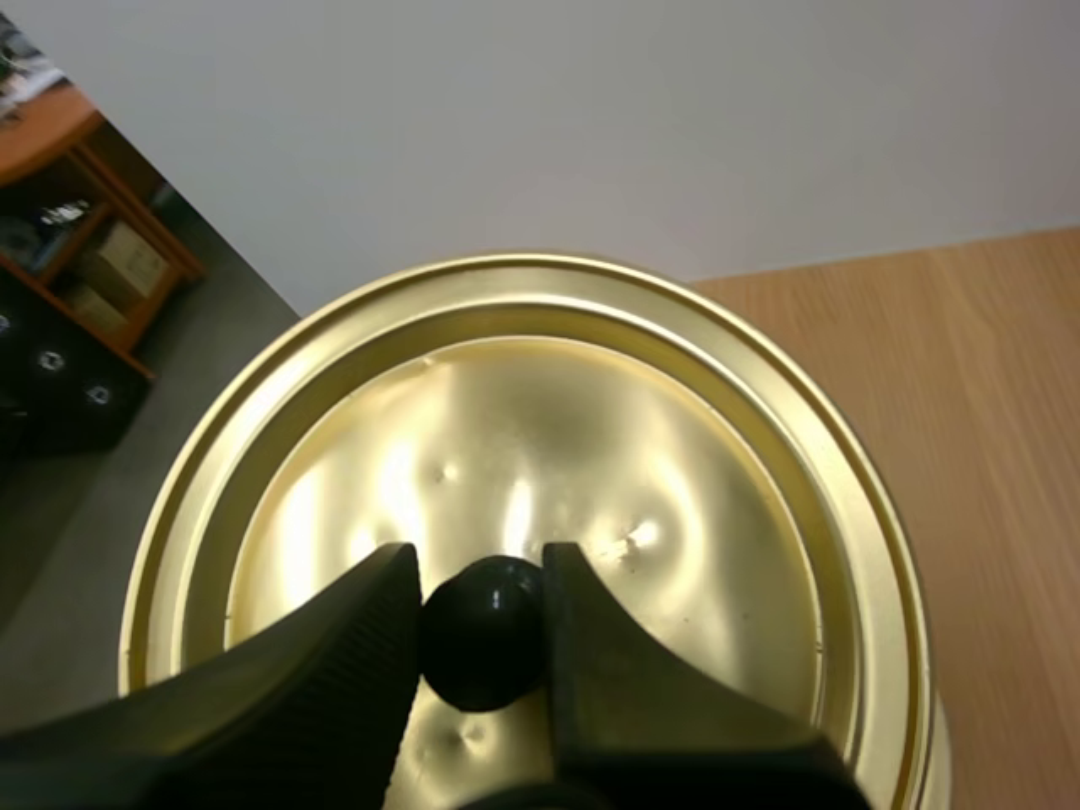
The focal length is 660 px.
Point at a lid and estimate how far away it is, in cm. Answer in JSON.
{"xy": [469, 409], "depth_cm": 15.1}
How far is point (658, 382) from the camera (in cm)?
14.7
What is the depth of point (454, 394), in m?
0.153
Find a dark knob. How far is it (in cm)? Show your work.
Pixel: (481, 623)
Edge pixels: (482, 559), (482, 711)
Size in pixels = 711 - 559 = 152 px
Actual size ≈ 2.7 cm
Distance = focal length × actual size / size in pixels = 660 × 2.7 / 152 = 11.7 cm
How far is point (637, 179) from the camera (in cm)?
45.0
